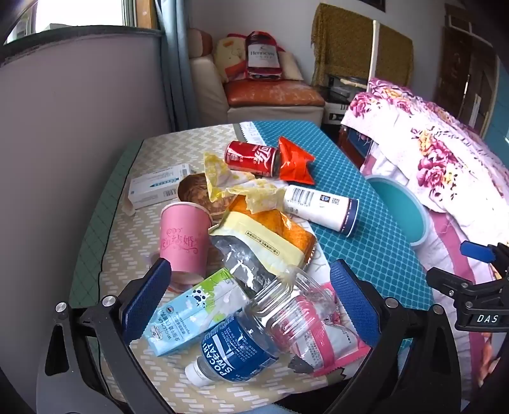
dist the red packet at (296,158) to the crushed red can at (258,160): 70 mm.
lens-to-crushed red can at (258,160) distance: 339 mm.
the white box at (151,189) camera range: 330 mm.
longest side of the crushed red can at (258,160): 100 mm.
